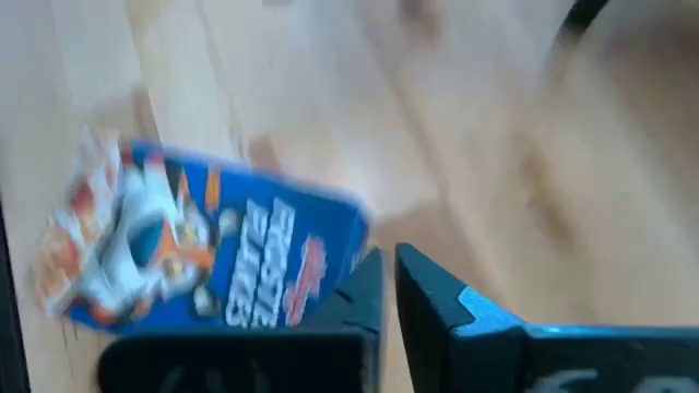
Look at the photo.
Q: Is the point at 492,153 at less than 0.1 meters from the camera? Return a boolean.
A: false
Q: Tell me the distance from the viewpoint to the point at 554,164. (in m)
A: 0.166 meters
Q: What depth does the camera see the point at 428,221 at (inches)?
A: 6.6 inches
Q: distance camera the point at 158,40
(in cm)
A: 20.2 centimeters
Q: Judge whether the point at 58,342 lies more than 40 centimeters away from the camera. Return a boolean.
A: false
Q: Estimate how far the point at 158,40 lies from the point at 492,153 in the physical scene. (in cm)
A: 19.4 centimeters
